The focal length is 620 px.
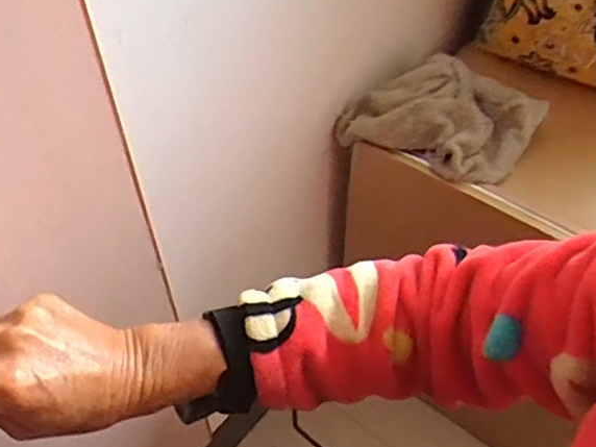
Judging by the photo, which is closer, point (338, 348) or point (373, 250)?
point (338, 348)

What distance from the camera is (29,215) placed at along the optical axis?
0.40 meters

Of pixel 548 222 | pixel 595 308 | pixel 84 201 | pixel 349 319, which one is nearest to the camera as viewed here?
pixel 595 308

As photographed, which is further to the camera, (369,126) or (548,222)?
(369,126)

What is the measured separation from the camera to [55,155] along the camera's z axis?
399 mm

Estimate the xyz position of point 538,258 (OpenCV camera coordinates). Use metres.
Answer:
(0.139, 0.021, 0.356)

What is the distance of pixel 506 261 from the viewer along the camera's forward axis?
1.246 feet

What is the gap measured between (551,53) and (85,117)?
2.020 ft

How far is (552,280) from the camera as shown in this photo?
0.34 m

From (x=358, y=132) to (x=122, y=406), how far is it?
0.45m

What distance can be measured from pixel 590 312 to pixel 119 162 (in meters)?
0.32

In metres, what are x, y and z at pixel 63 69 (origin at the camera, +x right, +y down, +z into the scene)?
(-0.138, -0.091, 0.369)

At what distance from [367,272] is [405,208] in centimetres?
36.0

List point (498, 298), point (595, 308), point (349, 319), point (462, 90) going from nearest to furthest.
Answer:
point (595, 308) < point (498, 298) < point (349, 319) < point (462, 90)

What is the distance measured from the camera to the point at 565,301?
1.058 feet

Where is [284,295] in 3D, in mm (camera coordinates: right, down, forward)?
(-8, 47, 406)

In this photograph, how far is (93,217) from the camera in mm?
460

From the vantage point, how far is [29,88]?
0.36 metres

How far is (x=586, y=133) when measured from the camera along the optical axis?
29.14 inches

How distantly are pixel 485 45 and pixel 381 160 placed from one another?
0.863 ft

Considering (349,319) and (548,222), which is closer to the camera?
(349,319)

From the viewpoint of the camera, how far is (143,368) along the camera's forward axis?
36.7cm

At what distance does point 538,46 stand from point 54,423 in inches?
28.05
